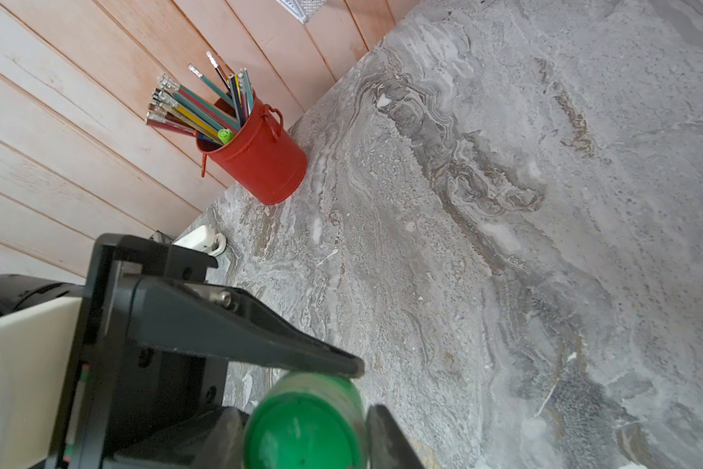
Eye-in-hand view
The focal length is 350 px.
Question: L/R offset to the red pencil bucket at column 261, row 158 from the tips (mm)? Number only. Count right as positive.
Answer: -61

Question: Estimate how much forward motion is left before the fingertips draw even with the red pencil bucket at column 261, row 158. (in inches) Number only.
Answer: 13.9

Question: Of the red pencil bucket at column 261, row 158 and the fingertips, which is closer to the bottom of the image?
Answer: the fingertips

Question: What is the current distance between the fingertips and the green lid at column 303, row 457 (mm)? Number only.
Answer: 8

